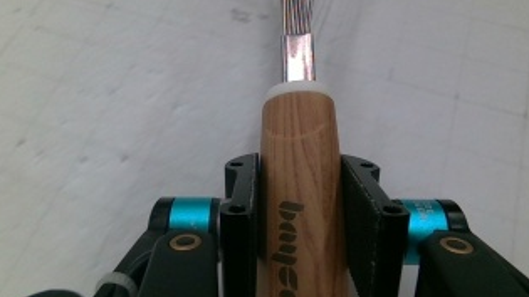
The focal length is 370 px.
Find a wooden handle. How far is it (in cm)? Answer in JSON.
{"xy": [301, 294], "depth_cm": 7.4}
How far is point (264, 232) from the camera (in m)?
0.082
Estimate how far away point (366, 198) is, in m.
0.074
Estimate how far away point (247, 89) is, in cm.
13.6
